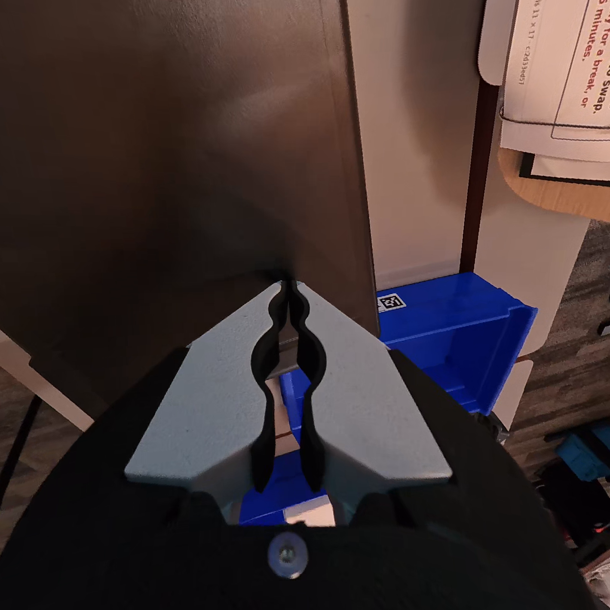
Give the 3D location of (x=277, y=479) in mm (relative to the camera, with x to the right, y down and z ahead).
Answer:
(-56, 329, 641)

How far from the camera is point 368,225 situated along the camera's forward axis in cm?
14.9

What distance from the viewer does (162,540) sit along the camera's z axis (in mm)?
49

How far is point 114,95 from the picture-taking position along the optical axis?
99 millimetres

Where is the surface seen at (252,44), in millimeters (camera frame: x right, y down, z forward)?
(-16, -75, 101)

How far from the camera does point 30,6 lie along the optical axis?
0.275 feet

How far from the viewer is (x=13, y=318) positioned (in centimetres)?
13.3

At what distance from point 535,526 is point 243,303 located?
12.3cm

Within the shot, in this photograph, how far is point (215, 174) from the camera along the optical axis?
0.392ft

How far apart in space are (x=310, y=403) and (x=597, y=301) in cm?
228.9

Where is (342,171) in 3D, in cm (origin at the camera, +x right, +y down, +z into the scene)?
(1.3, -5.0, 13.1)

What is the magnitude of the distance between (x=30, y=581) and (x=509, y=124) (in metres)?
0.318

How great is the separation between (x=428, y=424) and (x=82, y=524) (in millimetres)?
67

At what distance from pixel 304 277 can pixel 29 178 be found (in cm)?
10.3

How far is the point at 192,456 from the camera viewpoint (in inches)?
2.56

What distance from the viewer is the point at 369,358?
0.092 m

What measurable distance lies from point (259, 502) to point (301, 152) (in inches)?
25.30

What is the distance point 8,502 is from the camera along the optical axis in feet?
5.724
